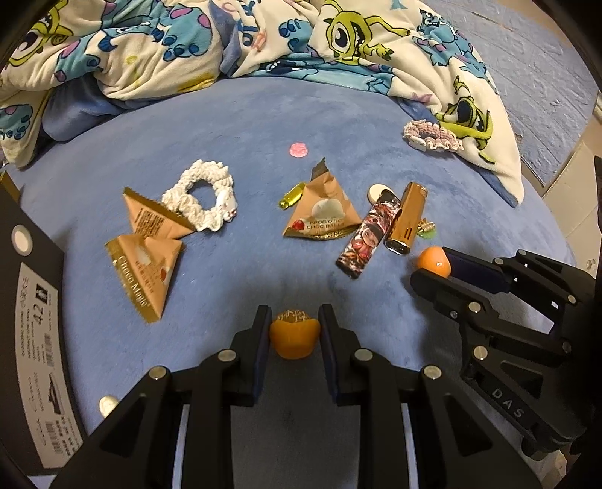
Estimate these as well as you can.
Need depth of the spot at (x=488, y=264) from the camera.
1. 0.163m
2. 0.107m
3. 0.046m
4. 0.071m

2

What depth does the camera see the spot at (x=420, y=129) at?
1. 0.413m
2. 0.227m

2

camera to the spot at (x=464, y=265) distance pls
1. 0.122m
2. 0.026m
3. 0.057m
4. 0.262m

1

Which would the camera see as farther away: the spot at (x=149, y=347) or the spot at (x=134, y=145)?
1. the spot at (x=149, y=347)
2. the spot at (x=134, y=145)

2

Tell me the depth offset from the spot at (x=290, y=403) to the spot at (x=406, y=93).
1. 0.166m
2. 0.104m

1

